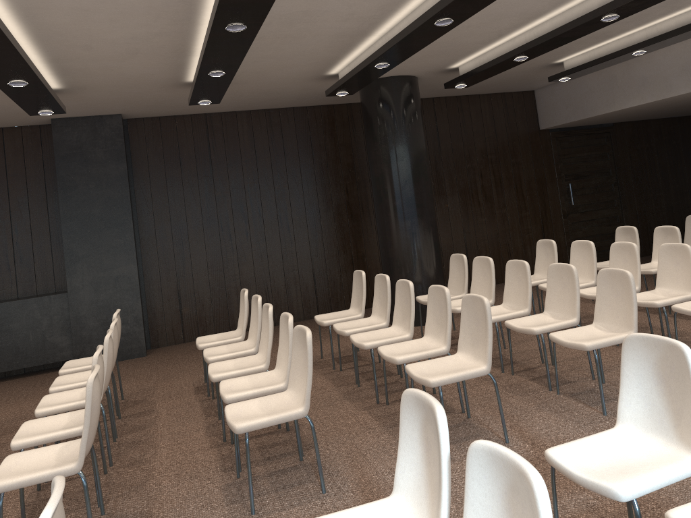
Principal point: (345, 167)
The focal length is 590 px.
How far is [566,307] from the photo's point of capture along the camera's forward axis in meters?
4.94

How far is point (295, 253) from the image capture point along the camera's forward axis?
8.69 metres

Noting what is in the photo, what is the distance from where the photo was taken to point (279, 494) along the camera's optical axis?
3.44 metres

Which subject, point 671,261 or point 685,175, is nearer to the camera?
point 671,261

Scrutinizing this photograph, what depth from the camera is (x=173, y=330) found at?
807cm

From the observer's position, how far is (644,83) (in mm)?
8012

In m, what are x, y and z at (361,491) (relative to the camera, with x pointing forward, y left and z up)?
(3.36, -0.09, -1.84)

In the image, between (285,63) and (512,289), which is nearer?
(512,289)

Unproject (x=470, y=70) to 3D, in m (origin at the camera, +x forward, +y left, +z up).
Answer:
(6.96, -1.47, 1.14)

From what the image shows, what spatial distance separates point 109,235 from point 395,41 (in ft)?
15.4

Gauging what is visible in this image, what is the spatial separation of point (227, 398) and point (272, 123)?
211 inches

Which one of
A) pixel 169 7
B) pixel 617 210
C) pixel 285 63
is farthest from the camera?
pixel 617 210

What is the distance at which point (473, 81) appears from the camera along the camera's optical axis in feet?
23.9

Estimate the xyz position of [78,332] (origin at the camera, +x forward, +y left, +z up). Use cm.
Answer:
(736, 332, -206)

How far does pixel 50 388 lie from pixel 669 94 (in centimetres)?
765

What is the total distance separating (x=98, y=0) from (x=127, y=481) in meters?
3.17

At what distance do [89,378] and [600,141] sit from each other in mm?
9705

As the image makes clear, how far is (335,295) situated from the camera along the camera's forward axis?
882 centimetres

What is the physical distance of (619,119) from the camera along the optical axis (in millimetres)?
10193

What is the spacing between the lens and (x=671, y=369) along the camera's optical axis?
251cm

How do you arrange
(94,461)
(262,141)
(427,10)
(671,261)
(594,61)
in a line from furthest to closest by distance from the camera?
(262,141) > (594,61) > (671,261) > (427,10) > (94,461)

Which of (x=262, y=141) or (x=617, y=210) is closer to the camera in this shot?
(x=262, y=141)

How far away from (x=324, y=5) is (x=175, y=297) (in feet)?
17.0
